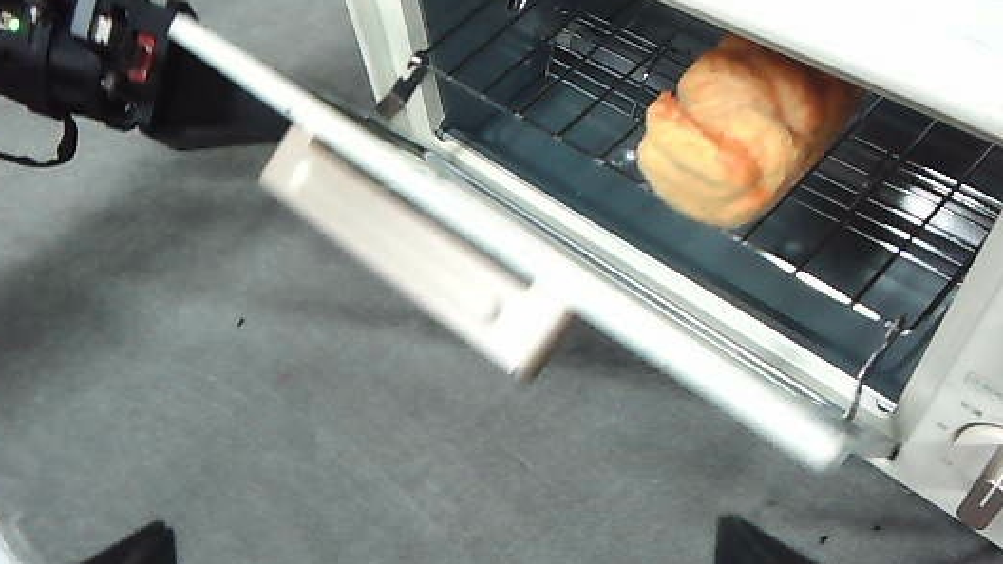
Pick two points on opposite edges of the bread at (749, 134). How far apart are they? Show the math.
True size ≈ 5.9 cm
Edge pixels: (685, 70), (797, 181)
Size in the image = √((797 - 685)² + (181 - 70)²) = 158 px
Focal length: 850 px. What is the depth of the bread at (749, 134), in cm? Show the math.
Depth = focal length × true size / size in the image = 850 × 5.9 / 158 = 31.7 cm
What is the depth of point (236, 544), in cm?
40.1
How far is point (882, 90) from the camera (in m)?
0.231
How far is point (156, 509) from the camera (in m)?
0.417
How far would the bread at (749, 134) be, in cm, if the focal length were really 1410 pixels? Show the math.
Depth = focal length × true size / size in the image = 1410 × 5.9 / 158 = 52.7 cm
